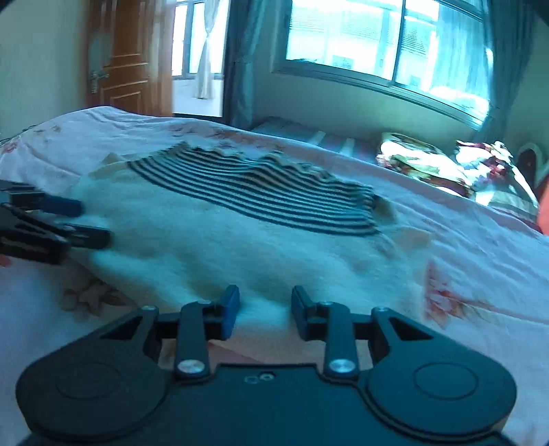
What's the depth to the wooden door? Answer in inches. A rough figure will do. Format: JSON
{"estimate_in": 60}
